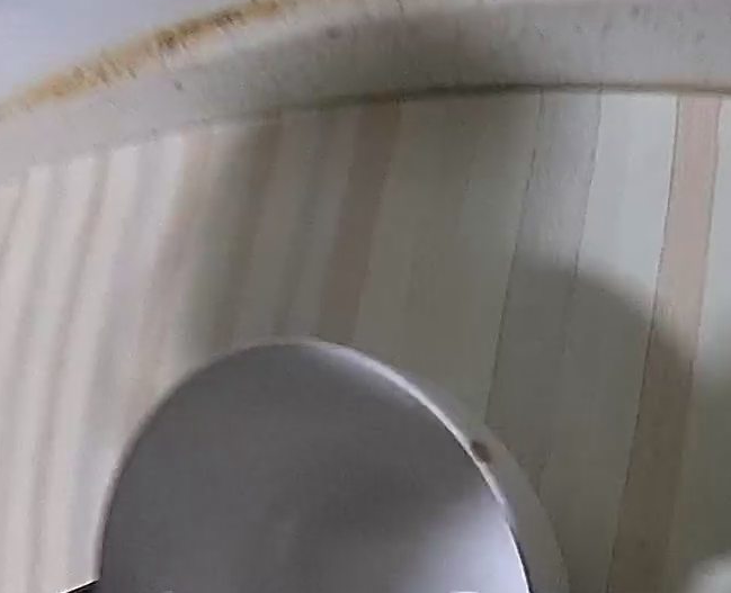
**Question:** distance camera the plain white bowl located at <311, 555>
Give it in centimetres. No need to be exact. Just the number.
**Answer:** 18

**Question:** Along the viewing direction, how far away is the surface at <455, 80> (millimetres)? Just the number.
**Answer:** 211

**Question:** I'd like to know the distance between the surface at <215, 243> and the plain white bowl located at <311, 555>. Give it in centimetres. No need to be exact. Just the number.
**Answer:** 13

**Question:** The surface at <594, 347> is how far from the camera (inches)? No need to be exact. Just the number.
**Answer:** 7

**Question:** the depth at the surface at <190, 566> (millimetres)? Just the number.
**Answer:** 174

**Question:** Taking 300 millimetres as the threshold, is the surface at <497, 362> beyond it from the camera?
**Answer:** no

